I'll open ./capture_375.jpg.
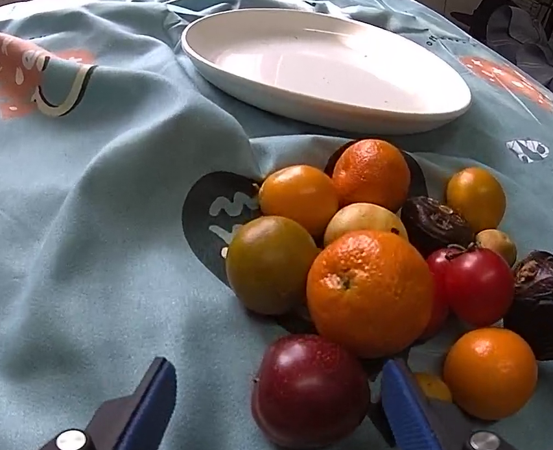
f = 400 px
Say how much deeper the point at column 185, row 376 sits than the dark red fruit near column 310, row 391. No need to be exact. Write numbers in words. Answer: Two centimetres
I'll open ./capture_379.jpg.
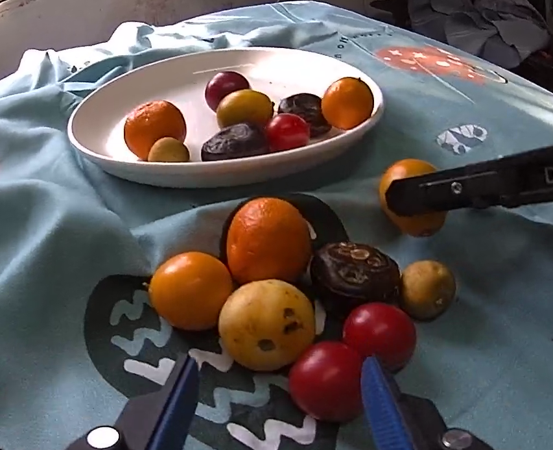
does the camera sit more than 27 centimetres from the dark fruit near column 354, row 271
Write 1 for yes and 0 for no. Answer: 0
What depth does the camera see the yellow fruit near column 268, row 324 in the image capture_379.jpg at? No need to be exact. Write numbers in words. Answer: Fourteen centimetres
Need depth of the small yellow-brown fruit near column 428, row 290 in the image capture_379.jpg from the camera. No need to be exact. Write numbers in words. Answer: Seventeen centimetres
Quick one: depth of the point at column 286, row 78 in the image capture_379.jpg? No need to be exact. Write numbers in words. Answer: Thirty-nine centimetres
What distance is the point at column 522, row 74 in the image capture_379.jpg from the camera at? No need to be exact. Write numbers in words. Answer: Eighty-six centimetres
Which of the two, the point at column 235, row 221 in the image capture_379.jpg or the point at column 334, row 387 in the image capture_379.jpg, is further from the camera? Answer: The point at column 235, row 221 in the image capture_379.jpg
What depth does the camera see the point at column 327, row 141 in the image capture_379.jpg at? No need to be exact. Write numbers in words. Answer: Twenty-three centimetres
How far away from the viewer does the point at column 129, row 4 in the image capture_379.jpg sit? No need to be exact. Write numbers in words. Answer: Ninety-five centimetres
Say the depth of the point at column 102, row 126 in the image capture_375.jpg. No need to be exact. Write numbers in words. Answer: Twenty-four centimetres
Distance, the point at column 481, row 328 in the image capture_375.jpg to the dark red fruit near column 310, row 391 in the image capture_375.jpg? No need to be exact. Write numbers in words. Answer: Eight centimetres
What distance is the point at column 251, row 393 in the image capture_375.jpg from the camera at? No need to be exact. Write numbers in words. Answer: Fourteen centimetres
